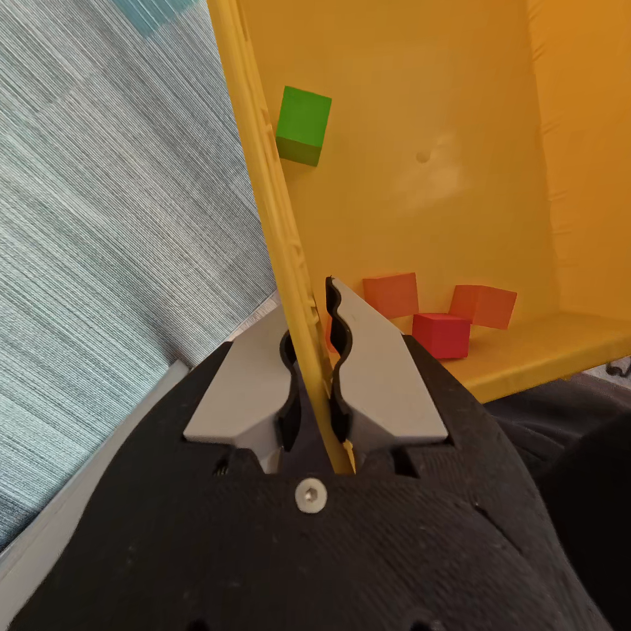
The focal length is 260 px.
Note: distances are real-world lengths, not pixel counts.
The spot at (479,166) lies at a distance from the spot at (33,296) of about 1233 mm.
The spot at (590,540) lies at a distance from the spot at (513,125) of about 272 mm.
The spot at (630,524) lies at a distance from the spot at (390,17) of about 328 mm.
The spot at (590,540) is at a depth of 164 mm.
From the viewpoint of this photo, the spot at (630,524) is 149 mm away.
Of the spot at (33,296) and the spot at (513,125), the more remote from the camera is the spot at (33,296).
From the lens, the spot at (479,166) is about 183 mm away.
Measured from the camera, the spot at (113,18) sits behind the spot at (390,17) by 692 mm.
